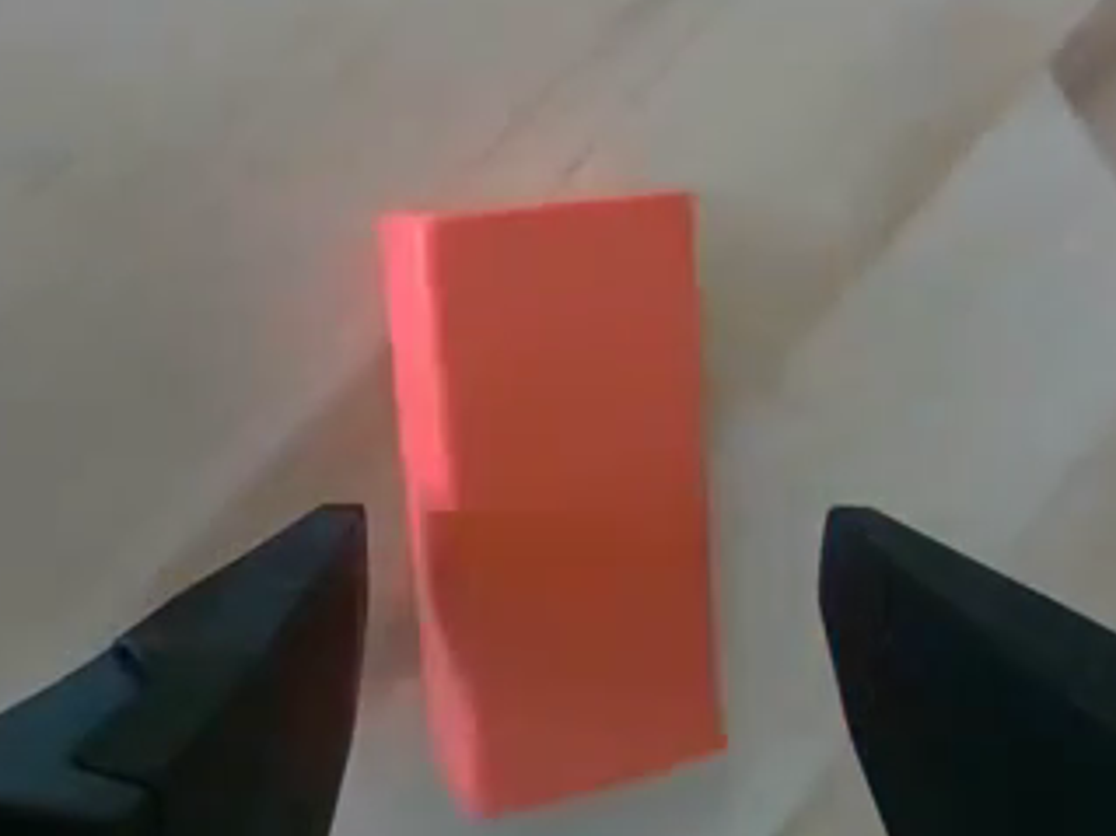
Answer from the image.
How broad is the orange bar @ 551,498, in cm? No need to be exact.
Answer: 3 cm.
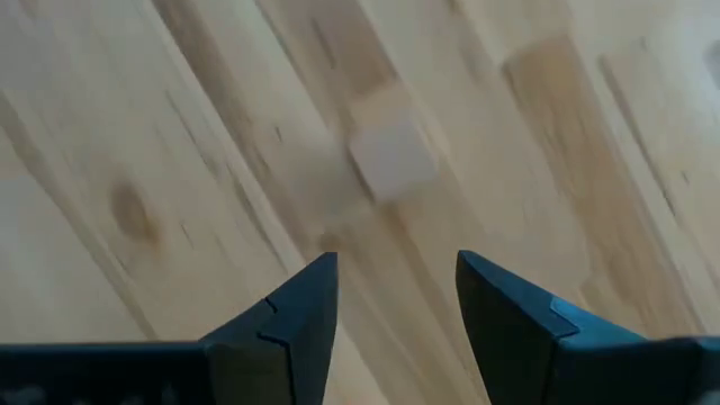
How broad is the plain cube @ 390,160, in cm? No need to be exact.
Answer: 4 cm.
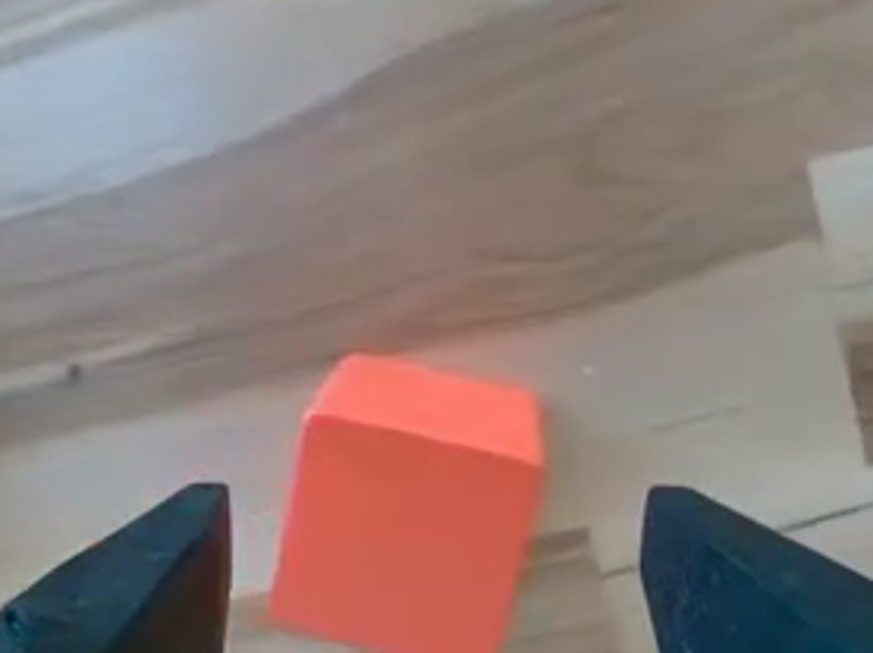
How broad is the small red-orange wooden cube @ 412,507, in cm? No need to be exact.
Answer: 3 cm.
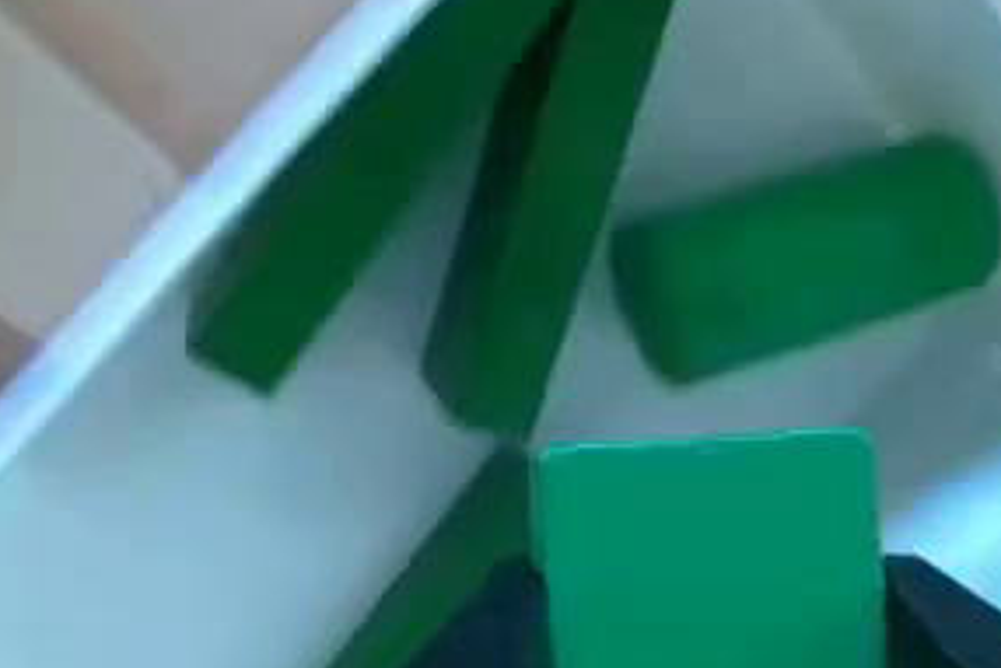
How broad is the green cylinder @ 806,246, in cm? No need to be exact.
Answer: 3 cm.
